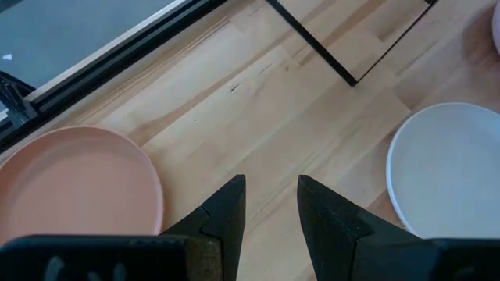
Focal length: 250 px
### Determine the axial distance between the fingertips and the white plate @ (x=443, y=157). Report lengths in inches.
Approximately 7.4 in.

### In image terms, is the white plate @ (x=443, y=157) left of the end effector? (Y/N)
N

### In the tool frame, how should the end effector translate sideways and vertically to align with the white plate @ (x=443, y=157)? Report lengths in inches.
8.8 in to the right and 2.6 in down.

